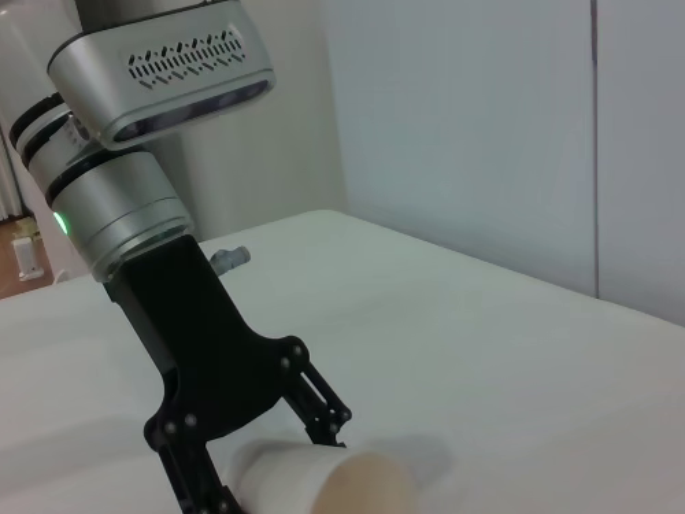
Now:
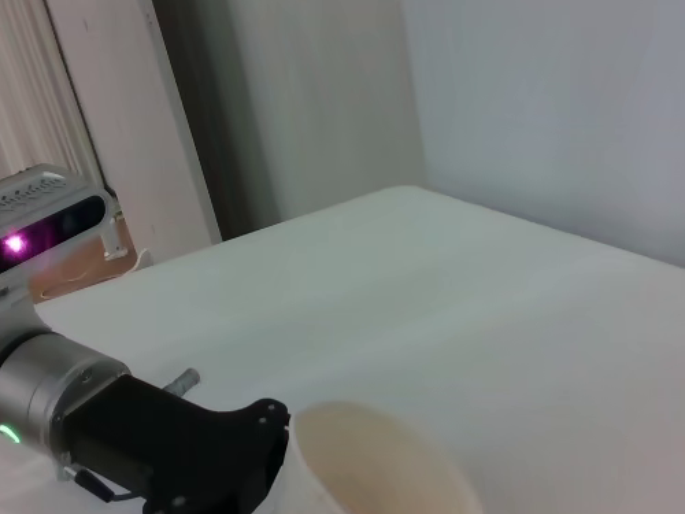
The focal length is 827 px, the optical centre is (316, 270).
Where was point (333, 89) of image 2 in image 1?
[258, 115]
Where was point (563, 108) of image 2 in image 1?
[472, 140]
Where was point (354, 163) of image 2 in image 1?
[277, 187]
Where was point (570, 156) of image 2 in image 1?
[477, 185]
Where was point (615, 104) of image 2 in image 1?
[518, 138]
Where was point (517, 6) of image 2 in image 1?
[431, 43]
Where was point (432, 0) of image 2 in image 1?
[354, 34]
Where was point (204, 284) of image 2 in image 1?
hidden
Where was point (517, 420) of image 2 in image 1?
[420, 421]
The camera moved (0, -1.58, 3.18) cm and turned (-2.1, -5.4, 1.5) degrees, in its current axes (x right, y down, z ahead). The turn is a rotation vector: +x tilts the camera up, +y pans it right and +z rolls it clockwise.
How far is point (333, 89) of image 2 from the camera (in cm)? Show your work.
Same point in image 1: (258, 115)
Lens distortion: small
Corrected for the turn = (258, 115) rotated by (2.1, 5.4, -1.5) degrees = (331, 84)
Parallax in y = 84 − 89 = -5 px, too small to triangulate
Estimated depth ≈ 129.4 cm
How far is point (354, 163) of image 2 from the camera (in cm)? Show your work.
Same point in image 1: (277, 187)
Lens distortion: small
Corrected for the turn = (277, 187) rotated by (2.1, 5.4, -1.5) degrees = (352, 156)
Parallax in y = 156 − 163 = -7 px, too small to triangulate
Estimated depth ≈ 131.1 cm
